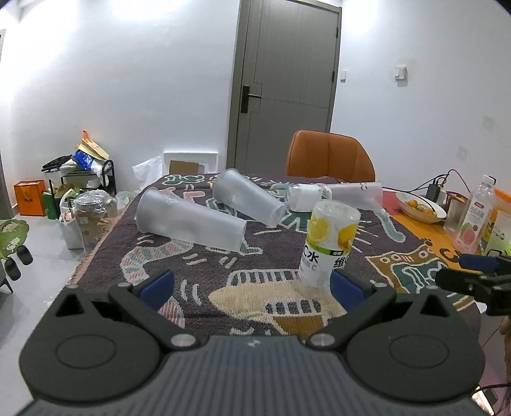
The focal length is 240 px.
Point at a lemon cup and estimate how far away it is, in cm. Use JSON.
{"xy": [328, 246], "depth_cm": 26.7}
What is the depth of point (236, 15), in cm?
136.8
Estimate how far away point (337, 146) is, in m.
1.05
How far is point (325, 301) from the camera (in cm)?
30.5
